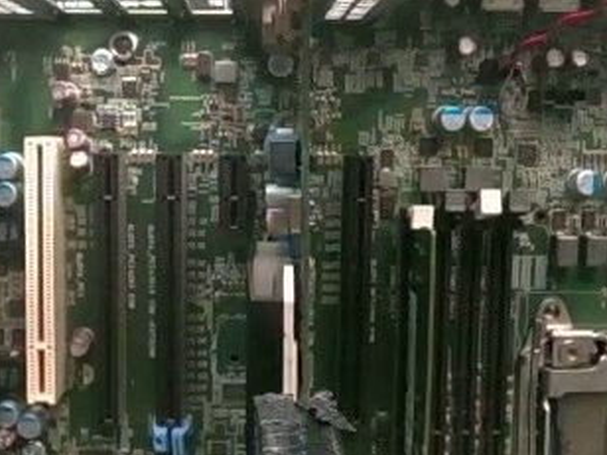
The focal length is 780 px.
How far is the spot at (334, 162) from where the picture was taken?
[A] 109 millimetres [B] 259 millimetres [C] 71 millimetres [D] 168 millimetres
[B] 259 millimetres
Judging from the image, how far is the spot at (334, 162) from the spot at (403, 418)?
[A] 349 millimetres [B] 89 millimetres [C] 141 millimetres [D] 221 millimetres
[B] 89 millimetres
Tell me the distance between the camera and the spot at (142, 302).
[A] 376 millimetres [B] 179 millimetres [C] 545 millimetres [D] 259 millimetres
[D] 259 millimetres
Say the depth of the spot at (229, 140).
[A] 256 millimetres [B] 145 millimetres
[A] 256 millimetres
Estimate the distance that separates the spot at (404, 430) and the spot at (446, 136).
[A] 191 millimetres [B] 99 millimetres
[B] 99 millimetres
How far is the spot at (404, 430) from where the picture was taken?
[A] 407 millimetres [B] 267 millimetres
[B] 267 millimetres
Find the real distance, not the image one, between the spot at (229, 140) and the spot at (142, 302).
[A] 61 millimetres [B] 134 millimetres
[A] 61 millimetres
